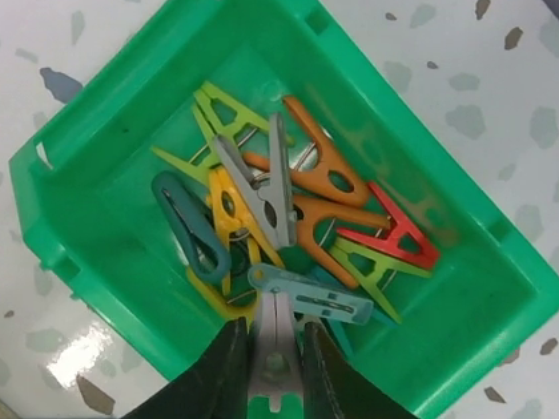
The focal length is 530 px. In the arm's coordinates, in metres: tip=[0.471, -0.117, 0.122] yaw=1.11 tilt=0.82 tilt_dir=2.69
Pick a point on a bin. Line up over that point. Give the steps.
Bin: at (111, 119)
Spot straight below the gripper: (275, 335)
Gap right in the image ≈ -0.065 m
Gap up in the image ≈ 0.074 m
Image right, in the arm's axes = (cos(yaw), sin(yaw)) = (cos(1.11), sin(1.11)) = (0.445, 0.896)
Image up, in the arm's axes = (-sin(yaw), cos(yaw)) = (-0.896, 0.445)
Move = gap right · image right + gap up · image up = -0.065 · (0.445, 0.896) + 0.074 · (-0.896, 0.445) = (-0.095, -0.025) m
Goal = tip + move = (0.471, -0.117) + (-0.095, -0.025) = (0.376, -0.142) m
Length of the move = √((-0.095)² + (-0.025)²) = 0.098 m
Lined up to begin with (within 0.02 m)? 0.098 ≥ 0.02, so no
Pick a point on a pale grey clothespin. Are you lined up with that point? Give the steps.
Pale grey clothespin: at (273, 325)
Spot straight below the gripper: (275, 335)
Gap right in the image ≈ 0.000 m
Gap up in the image ≈ 0.005 m
Image right, in the arm's axes = (cos(yaw), sin(yaw)) = (cos(1.11), sin(1.11)) = (0.445, 0.896)
Image up, in the arm's axes = (-sin(yaw), cos(yaw)) = (-0.896, 0.445)
Move = gap right · image right + gap up · image up = 0.000 · (0.445, 0.896) + 0.005 · (-0.896, 0.445) = (-0.004, 0.002) m
Goal = tip + move = (0.471, -0.117) + (-0.004, 0.002) = (0.467, -0.115) m
Length of the move = √((-0.004)² + 0.002²) = 0.004 m
Lined up (within 0.02 m)? 0.004 < 0.02, so yes
